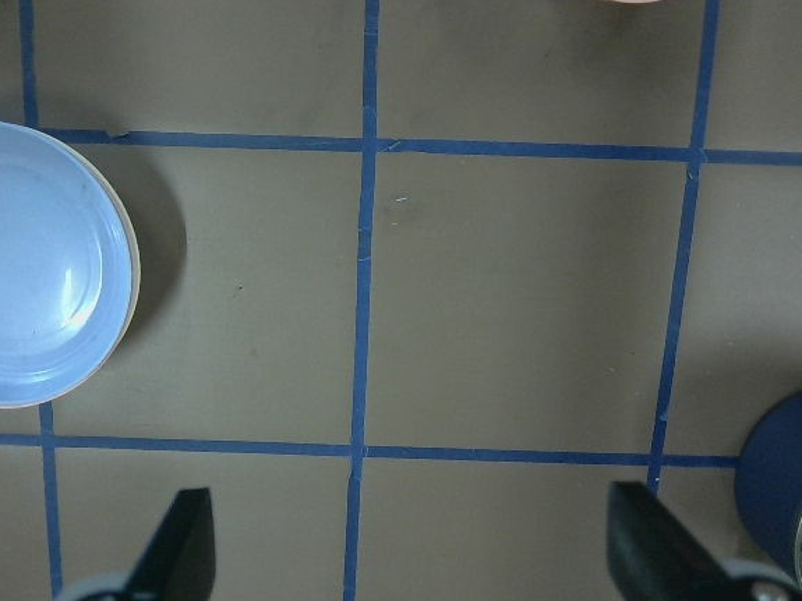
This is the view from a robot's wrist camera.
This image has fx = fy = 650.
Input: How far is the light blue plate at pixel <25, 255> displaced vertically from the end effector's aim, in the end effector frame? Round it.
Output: You need 3 cm up.
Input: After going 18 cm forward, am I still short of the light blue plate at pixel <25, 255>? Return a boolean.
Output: True
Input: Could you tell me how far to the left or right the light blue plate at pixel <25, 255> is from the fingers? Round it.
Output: Something like 26 cm left.
